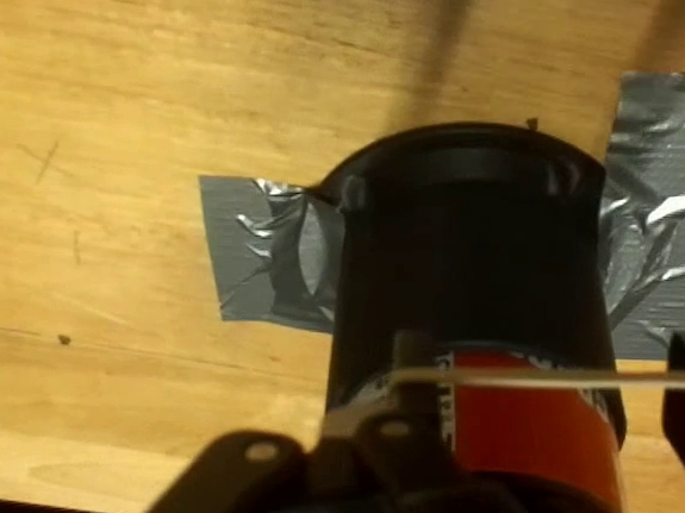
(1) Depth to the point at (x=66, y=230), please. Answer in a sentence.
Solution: Judging by eye, the point at (x=66, y=230) is 11.5 inches from the camera.
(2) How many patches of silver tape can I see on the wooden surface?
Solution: There are two patches of silver tape.
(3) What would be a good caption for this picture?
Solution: A gripper reaches over a black cylindrical object with a red label on a wooden surface.
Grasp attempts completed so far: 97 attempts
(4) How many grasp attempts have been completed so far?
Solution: So far, 97 grasp attempts have been completed.
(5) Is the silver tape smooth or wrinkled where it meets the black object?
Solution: Wrinkled and creased
